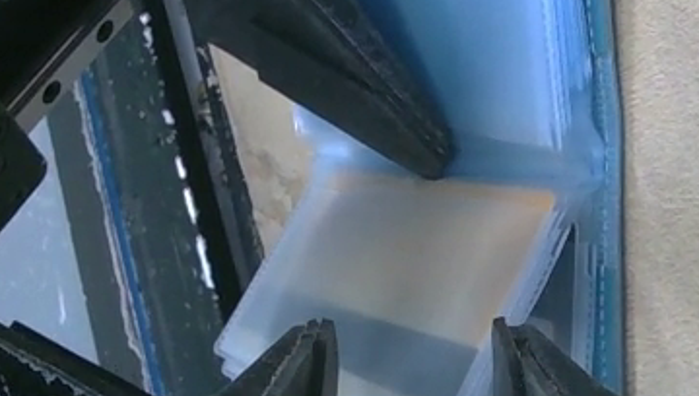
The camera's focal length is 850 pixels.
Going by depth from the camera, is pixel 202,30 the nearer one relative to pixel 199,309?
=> Yep
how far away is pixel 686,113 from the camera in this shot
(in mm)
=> Approx. 154 mm
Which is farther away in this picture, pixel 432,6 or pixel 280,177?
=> Pixel 280,177
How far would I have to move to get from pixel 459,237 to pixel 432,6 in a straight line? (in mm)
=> Approx. 51 mm
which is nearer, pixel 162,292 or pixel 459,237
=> Pixel 459,237
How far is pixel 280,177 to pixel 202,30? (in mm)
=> Approx. 74 mm
